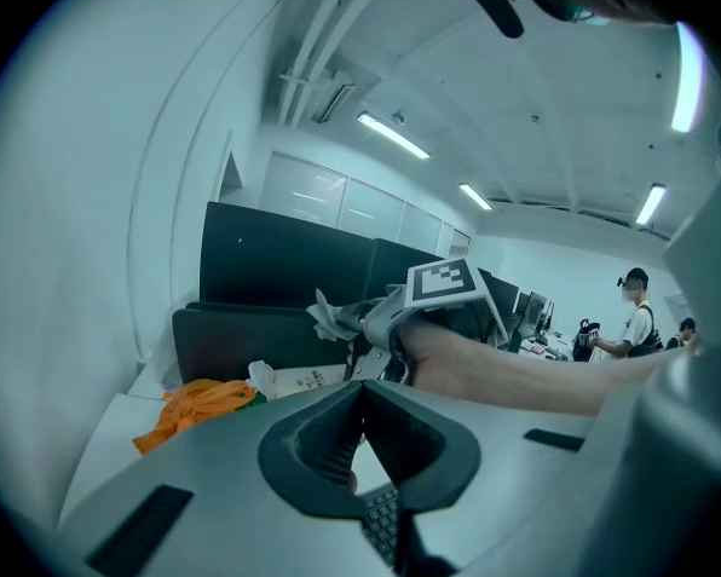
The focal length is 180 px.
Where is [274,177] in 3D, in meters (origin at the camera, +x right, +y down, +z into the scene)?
(-1.169, -1.519, 2.141)

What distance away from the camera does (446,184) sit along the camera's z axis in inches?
142.48

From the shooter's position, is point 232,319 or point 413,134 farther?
point 413,134

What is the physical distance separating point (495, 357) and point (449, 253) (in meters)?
4.669

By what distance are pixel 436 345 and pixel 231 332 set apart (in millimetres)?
359

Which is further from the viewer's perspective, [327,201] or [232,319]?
[327,201]

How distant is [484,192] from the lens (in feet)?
13.193

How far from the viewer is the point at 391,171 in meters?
2.935

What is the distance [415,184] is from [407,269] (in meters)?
3.711

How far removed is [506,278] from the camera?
3787 mm

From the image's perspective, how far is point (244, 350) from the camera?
328 mm

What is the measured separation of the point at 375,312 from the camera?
165 millimetres

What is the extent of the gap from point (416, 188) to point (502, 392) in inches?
154.55

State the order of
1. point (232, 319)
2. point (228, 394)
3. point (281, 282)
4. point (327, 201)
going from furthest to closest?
point (327, 201), point (281, 282), point (232, 319), point (228, 394)

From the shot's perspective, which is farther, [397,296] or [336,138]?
[336,138]

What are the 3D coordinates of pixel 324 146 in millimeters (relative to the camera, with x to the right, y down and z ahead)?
(-529, -2120, 2326)

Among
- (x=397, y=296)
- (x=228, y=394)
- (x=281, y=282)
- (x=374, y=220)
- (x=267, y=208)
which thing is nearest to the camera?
(x=397, y=296)

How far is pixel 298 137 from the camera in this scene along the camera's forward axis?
6.923 ft

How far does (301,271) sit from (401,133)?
252.1cm

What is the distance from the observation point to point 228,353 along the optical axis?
1.023ft

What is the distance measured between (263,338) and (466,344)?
35.9 centimetres

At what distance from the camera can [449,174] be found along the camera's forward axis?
11.696 ft

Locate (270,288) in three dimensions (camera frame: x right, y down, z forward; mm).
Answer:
(-233, -1, 446)
